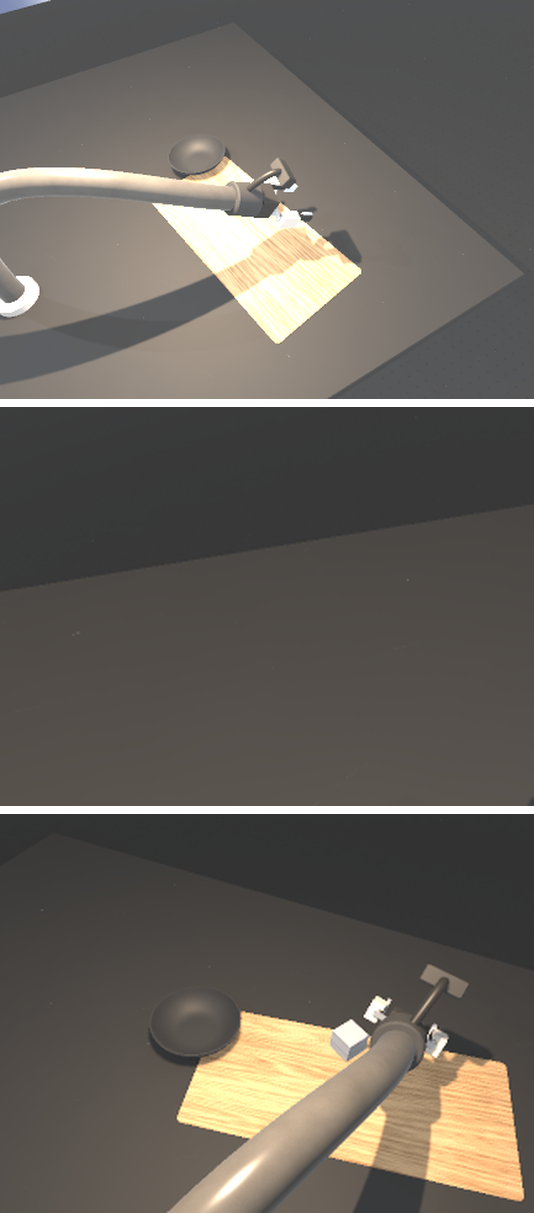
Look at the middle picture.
<question>Could you estimate how far the surface at 122,705 is from the camera in m?</question>
<answer>0.320 metres.</answer>
<question>Checking: how far is the surface at 138,599 from my camera right now in m?</question>
<answer>0.404 metres.</answer>
<question>Distance, the surface at 454,629 to the surface at 122,705 in m?</question>
<answer>0.192 metres.</answer>
<question>From where this photo was taken, how far away is the surface at 374,454 in m?</question>
<answer>2.680 metres.</answer>
